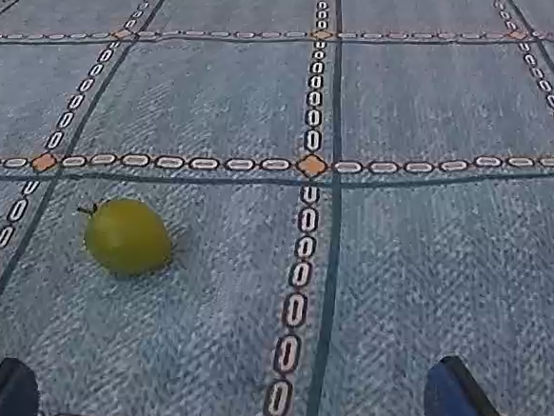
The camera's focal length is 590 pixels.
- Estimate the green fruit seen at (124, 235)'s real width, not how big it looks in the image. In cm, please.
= 3.0
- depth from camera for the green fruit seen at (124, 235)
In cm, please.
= 20.4
